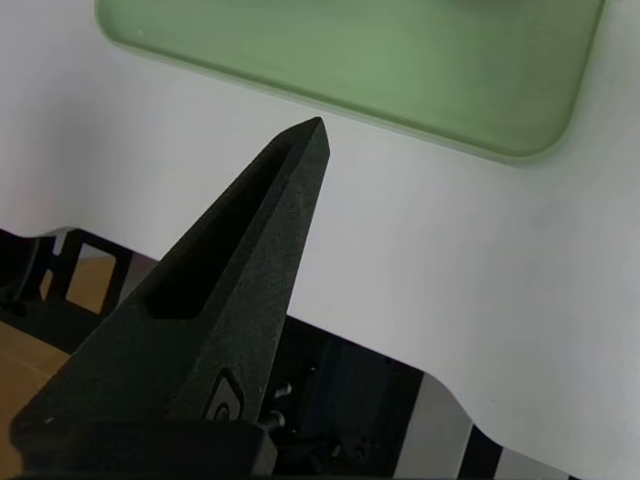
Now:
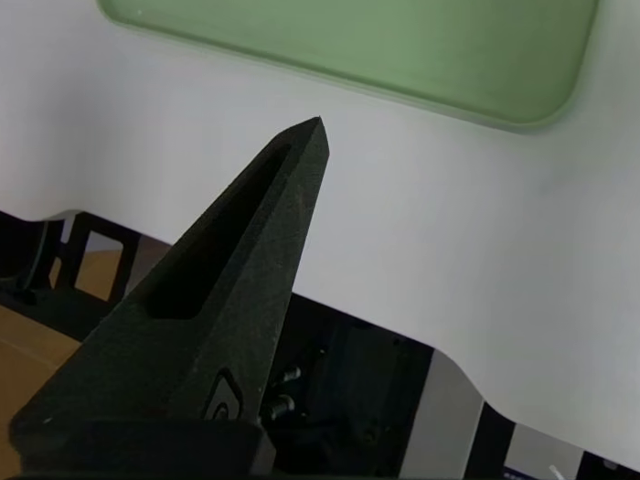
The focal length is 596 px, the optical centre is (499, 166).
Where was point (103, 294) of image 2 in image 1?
[95, 307]
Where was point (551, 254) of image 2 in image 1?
[543, 284]
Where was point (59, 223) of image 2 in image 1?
[51, 239]
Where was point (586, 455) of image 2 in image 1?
[571, 479]
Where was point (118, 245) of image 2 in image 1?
[111, 257]
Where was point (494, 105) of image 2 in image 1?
[490, 137]
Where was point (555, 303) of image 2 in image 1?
[546, 332]
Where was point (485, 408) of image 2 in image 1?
[474, 432]
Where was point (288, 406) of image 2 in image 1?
[279, 422]
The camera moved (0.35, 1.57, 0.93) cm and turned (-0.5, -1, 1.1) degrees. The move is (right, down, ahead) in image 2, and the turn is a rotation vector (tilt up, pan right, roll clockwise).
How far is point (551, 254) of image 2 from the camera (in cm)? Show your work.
Same point in image 1: (543, 284)
Lens distortion: small
Corrected for the turn = (543, 284) rotated by (0.5, 1, -1.1) degrees = (556, 278)
Shift in y = 278 - 254 = 24 px
Pixels from centre = 278 - 166 = 112 px
Depth = (focal length * move down - pixels from centre * move ahead) / shift = (596 * 1.57 - 112 * 0.93) / 24 = (935.72 - 104.16) / 24 = 831.56 / 24 = 34.6 cm
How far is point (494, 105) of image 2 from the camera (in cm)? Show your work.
Same point in image 1: (490, 137)
Lens distortion: small
Corrected for the turn = (490, 137) rotated by (0.5, 1, -1.1) degrees = (500, 132)
Shift in y = 132 - 105 = 27 px
Pixels from centre = 132 - 166 = -34 px
Depth = (focal length * move down - pixels from centre * move ahead) / shift = (596 * 1.57 - (-34) * 0.93) / 27 = (935.72 - (-31.62)) / 27 = 967.34 / 27 = 35.8 cm
